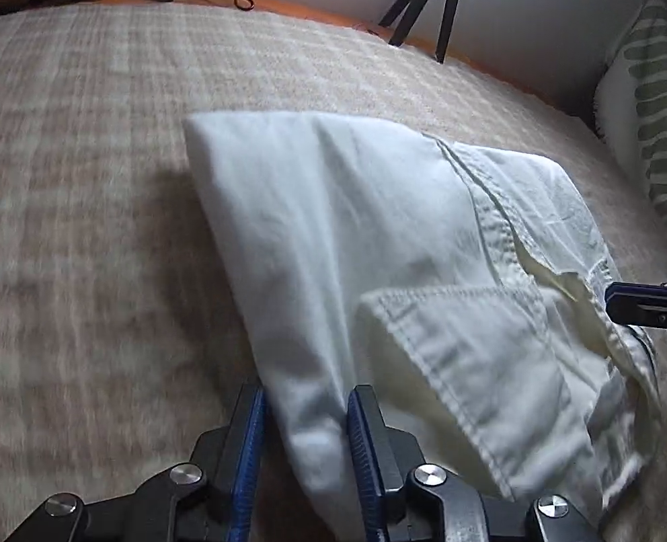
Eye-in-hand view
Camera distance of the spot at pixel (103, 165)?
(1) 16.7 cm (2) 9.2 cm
(1) 16.7 cm
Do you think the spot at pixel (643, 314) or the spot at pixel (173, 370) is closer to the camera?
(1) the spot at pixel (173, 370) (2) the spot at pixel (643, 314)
(1) the spot at pixel (173, 370)
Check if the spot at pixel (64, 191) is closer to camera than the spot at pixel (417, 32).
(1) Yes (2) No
(1) Yes
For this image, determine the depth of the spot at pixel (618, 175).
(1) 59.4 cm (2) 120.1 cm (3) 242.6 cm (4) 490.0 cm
(1) 59.4 cm
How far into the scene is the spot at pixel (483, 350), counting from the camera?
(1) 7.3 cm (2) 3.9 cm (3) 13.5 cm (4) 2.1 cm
(3) 13.5 cm
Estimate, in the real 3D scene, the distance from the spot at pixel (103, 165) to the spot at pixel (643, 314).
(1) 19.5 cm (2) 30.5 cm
(2) 30.5 cm
